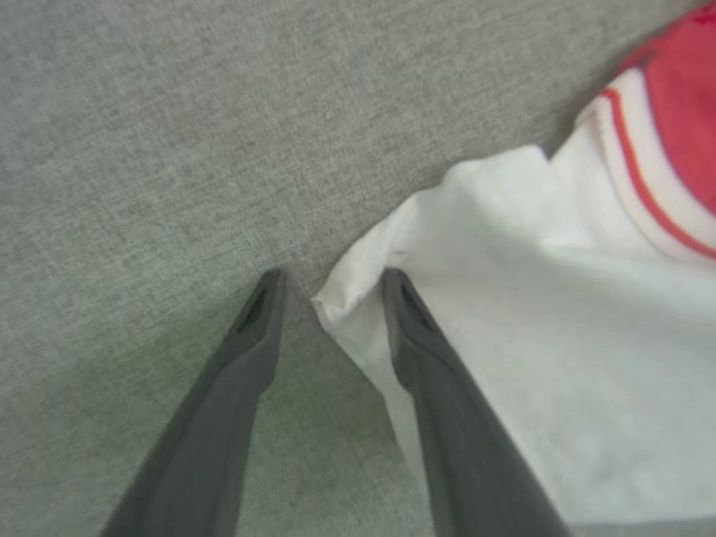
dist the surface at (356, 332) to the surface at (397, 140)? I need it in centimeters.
Approximately 5.0 cm.
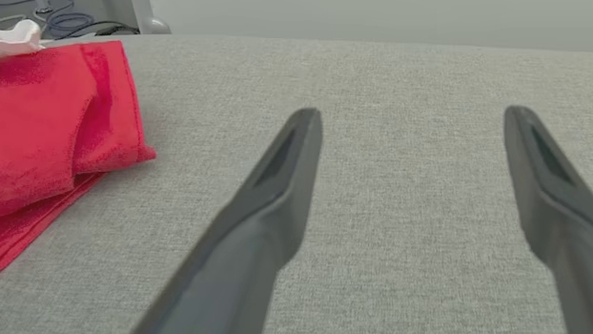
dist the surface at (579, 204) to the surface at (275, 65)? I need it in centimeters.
Approximately 36.3 cm.
